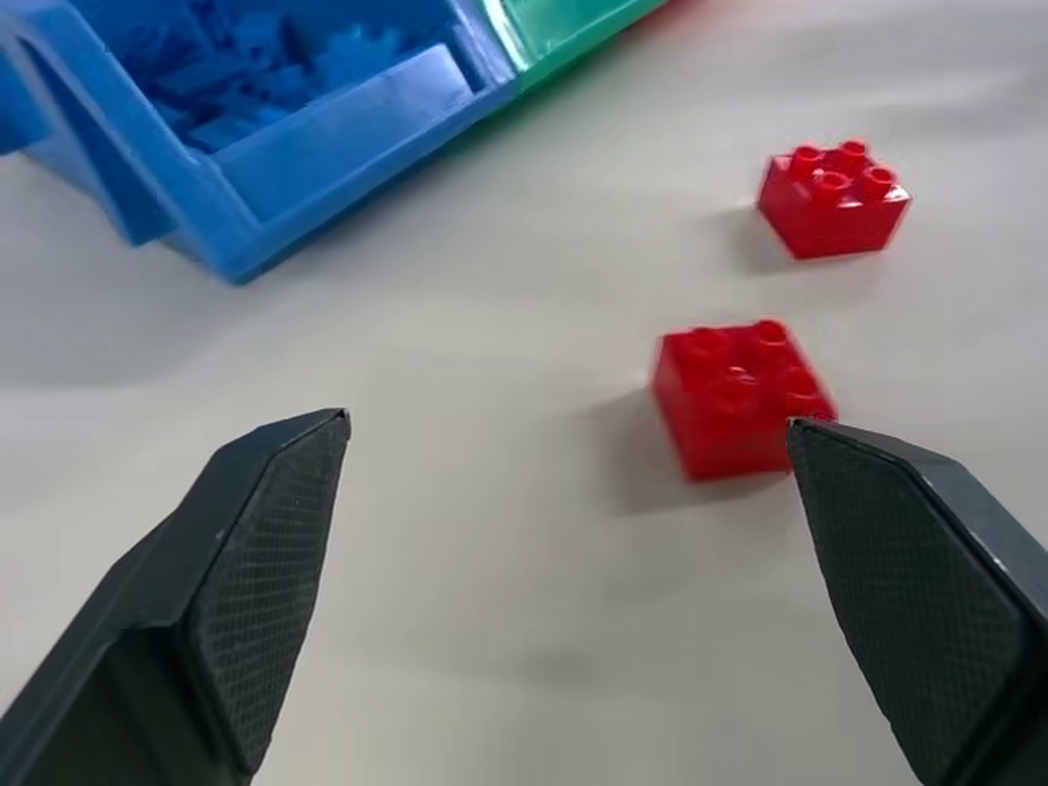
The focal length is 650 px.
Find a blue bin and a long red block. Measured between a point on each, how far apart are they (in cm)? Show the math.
Blue bin: pixel (226, 126), depth ≈ 23.1 cm
Long red block: pixel (729, 385), depth ≈ 14.6 cm
Offset across the image ≈ 18.1 cm
Depth offset = 23.1 − 14.6 = 8.5 cm
Straight-line distance = √(offset across the image² + depth offset²) = √(18.1² + 8.5²) = 20.0 cm
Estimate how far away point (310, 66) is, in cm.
24.8
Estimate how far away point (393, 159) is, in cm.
19.6
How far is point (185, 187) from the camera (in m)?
0.164
